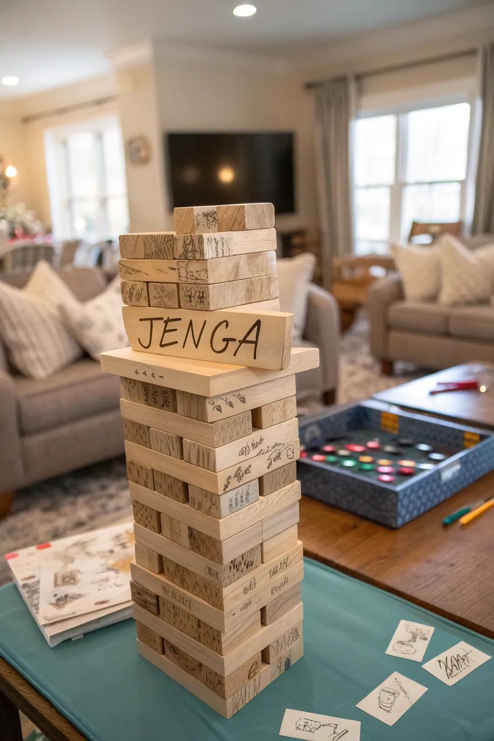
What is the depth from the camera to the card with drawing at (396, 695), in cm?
86.0
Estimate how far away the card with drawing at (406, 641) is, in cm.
97.5
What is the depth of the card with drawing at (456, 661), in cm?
91.9
